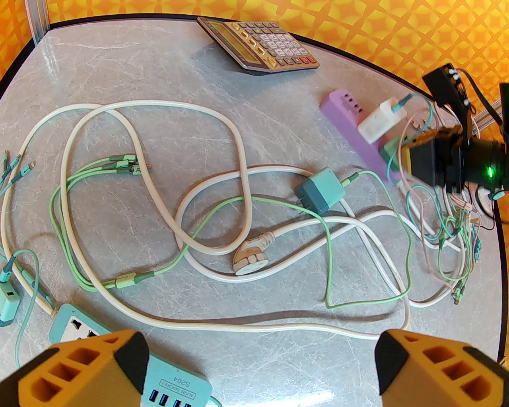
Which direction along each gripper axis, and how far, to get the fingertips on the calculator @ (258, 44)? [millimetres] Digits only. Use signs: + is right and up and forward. 27, 156, 368
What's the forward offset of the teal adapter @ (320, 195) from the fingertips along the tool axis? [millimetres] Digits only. 203
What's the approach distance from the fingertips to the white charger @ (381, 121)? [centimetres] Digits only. 26.3
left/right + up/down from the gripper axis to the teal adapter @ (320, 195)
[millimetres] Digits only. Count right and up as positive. 86, -31
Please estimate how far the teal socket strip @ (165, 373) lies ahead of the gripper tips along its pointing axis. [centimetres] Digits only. 5.2
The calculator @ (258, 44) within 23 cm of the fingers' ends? Nope.
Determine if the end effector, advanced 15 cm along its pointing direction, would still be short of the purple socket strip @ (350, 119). Yep.
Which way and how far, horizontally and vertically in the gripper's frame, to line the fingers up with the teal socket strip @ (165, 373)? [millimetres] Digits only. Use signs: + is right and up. -73, -134
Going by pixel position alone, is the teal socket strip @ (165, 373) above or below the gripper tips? Below.
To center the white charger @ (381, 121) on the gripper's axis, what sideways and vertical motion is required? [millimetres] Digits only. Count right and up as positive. 185, 51
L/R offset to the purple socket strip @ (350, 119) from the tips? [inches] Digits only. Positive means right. 6.0
